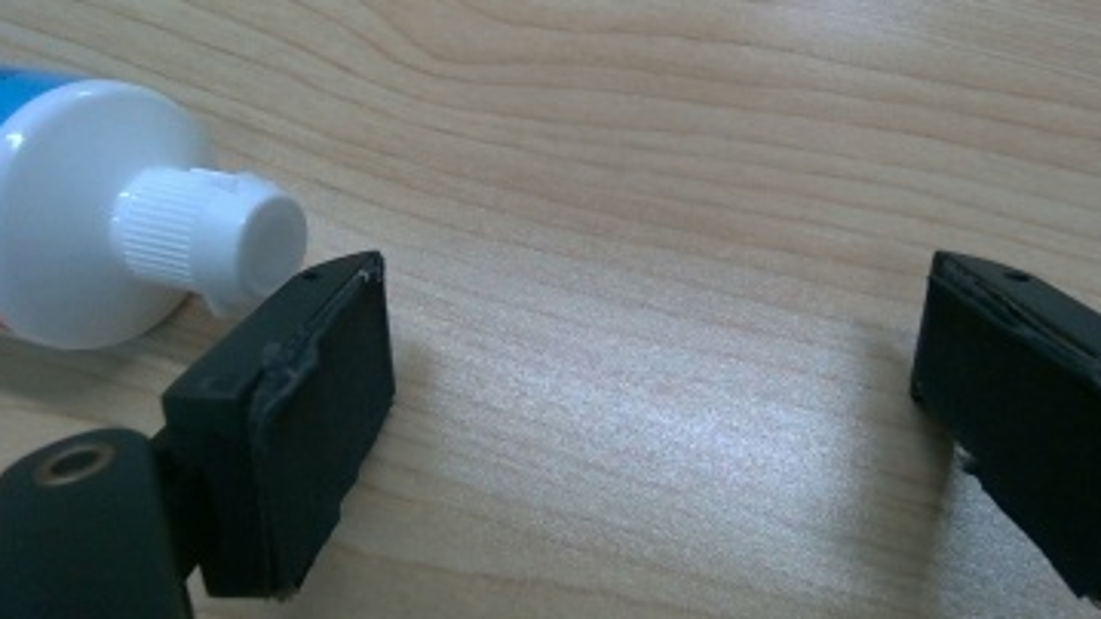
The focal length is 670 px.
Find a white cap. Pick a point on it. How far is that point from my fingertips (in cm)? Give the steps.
Where the fingertips would meet: pixel (646, 289), depth ≈ 11.2 cm
White cap: pixel (210, 228), depth ≈ 8.3 cm
Ahead = object depth - fingertip depth = 8.3 - 11.2 = -2.9 cm
Right of the fingertips ≈ -5.7 cm
Down from the fingertips ≈ -0.9 cm
Distance = √(ahead² + right² + down²) = √((-2.9)² + (-5.7)² + (-0.9)²) = 6.5 cm
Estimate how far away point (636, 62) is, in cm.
13.6
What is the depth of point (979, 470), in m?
0.078
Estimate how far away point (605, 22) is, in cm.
14.1
